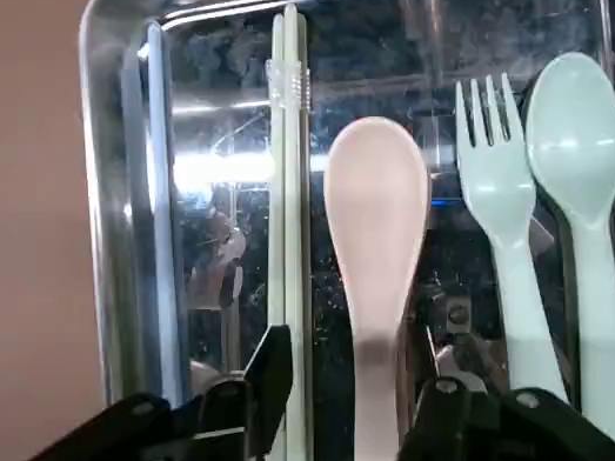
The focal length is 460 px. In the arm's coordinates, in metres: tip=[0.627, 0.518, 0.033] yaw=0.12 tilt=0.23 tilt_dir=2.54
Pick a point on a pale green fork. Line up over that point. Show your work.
Pale green fork: pixel (497, 182)
Going straight down, the gripper lands at: (354, 339)
Offset right in the picture ≈ 0.050 m
Offset up in the picture ≈ 0.054 m
Picture right, in the arm's axes = (cos(yaw), sin(yaw)) = (cos(0.12), sin(0.12)) = (0.993, 0.120)
Picture up, in the arm's axes = (-sin(yaw), cos(yaw)) = (-0.120, 0.993)
Move = offset right * picture right + offset up * picture up = 0.050 * (0.993, 0.120) + 0.054 * (-0.120, 0.993) = (0.043, 0.060) m
New position = tip + move = (0.627, 0.518) + (0.043, 0.060) = (0.670, 0.578) m
Distance to move = sqrt(0.043^2 + 0.060^2) = 0.074 m
Lined up to begin with (within 0.02 m)? 0.074 >= 0.02, so no
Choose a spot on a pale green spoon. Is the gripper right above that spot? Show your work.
Pale green spoon: pixel (576, 147)
Going straight down, the gripper lands at: (354, 339)
Offset right in the picture ≈ 0.075 m
Offset up in the picture ≈ 0.065 m
Picture right, in the arm's axes = (cos(yaw), sin(yaw)) = (cos(0.12), sin(0.12)) = (0.993, 0.120)
Picture up, in the arm's axes = (-sin(yaw), cos(yaw)) = (-0.120, 0.993)
Move = offset right * picture right + offset up * picture up = 0.075 * (0.993, 0.120) + 0.065 * (-0.120, 0.993) = (0.067, 0.074) m
New position = tip + move = (0.627, 0.518) + (0.067, 0.074) = (0.694, 0.592) m
Distance to move = sqrt(0.067^2 + 0.074^2) = 0.100 m
Lined up (within 0.02 m)? 0.100 >= 0.02, so no
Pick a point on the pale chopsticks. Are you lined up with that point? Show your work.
Pale chopsticks: pixel (288, 194)
Going straight down, the gripper lands at: (354, 339)
Offset right in the picture ≈ -0.028 m
Offset up in the picture ≈ 0.052 m
Picture right, in the arm's axes = (cos(yaw), sin(yaw)) = (cos(0.12), sin(0.12)) = (0.993, 0.120)
Picture up, in the arm's axes = (-sin(yaw), cos(yaw)) = (-0.120, 0.993)
Move = offset right * picture right + offset up * picture up = -0.028 * (0.993, 0.120) + 0.052 * (-0.120, 0.993) = (-0.034, 0.048) m
New position = tip + move = (0.627, 0.518) + (-0.034, 0.048) = (0.593, 0.566) m
Distance to move = sqrt((-0.034)^2 + 0.048^2) = 0.059 m
Lined up (within 0.02 m)? 0.059 >= 0.02, so no
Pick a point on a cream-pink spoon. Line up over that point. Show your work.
Cream-pink spoon: pixel (379, 194)
Going straight down, the gripper lands at: (354, 339)
Offset right in the picture ≈ 0.009 m
Offset up in the picture ≈ 0.051 m
Picture right, in the arm's axes = (cos(yaw), sin(yaw)) = (cos(0.12), sin(0.12)) = (0.993, 0.120)
Picture up, in the arm's axes = (-sin(yaw), cos(yaw)) = (-0.120, 0.993)
Move = offset right * picture right + offset up * picture up = 0.009 * (0.993, 0.120) + 0.051 * (-0.120, 0.993) = (0.003, 0.052) m
New position = tip + move = (0.627, 0.518) + (0.003, 0.052) = (0.630, 0.570) m
Distance to move = sqrt(0.003^2 + 0.052^2) = 0.052 m
Lined up to begin with (within 0.02 m)? 0.052 >= 0.02, so no
